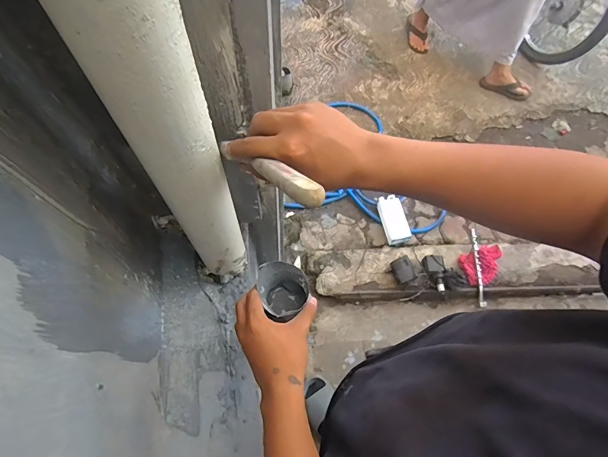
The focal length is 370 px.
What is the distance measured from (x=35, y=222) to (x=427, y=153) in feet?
1.13

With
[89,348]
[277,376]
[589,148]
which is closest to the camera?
[89,348]

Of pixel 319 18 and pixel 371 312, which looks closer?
pixel 371 312

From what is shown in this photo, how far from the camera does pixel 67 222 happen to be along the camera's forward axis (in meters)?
0.35

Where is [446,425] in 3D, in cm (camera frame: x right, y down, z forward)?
(12.1, 16.7, 31.4)

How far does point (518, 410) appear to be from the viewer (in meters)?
0.26

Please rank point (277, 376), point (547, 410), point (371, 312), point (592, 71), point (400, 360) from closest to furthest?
point (547, 410) → point (277, 376) → point (400, 360) → point (371, 312) → point (592, 71)

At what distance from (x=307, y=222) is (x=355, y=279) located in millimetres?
329

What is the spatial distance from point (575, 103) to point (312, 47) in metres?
1.43

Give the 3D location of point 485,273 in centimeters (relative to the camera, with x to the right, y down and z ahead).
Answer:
(73.7, 18.4, 150.6)

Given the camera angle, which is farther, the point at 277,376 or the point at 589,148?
the point at 589,148

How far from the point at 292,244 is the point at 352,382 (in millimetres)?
1006

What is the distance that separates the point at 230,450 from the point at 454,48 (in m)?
2.23

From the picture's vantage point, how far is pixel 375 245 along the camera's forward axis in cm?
158.6

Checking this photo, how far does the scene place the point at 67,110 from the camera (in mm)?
373

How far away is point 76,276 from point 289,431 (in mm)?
275

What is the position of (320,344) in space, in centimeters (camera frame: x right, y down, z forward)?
(6.5, 44.9, 143.9)

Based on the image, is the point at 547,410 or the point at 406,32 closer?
the point at 547,410

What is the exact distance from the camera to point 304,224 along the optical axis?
1.63 m

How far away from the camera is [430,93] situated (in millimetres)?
1974

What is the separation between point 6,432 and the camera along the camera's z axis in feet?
0.80

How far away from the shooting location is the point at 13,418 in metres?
0.25

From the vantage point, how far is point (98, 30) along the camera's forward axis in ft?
0.69
